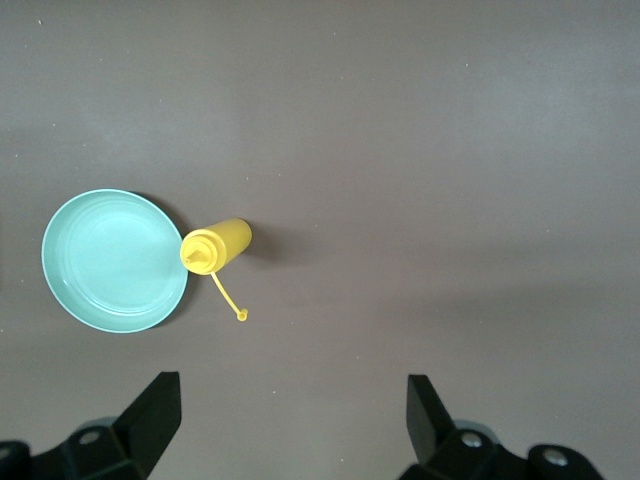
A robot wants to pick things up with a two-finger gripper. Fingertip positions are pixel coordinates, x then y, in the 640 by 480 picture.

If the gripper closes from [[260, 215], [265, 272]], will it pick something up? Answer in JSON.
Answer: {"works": false, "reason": "misses"}

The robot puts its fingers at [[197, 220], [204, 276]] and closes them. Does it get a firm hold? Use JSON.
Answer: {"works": true}

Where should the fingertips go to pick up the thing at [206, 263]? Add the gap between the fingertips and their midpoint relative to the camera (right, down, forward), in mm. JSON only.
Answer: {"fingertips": [[171, 252], [246, 246]], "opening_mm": 81, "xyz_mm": [-119, 8, 405]}

